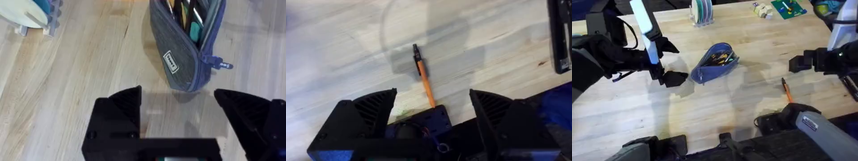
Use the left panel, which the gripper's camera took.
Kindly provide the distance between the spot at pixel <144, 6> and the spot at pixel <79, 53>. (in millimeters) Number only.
174

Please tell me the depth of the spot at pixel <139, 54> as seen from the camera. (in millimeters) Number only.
334

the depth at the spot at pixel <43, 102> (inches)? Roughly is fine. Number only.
13

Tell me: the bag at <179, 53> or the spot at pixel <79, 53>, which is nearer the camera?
bag at <179, 53>

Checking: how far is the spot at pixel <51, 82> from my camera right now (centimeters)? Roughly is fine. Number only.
34

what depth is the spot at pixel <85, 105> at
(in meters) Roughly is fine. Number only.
0.32

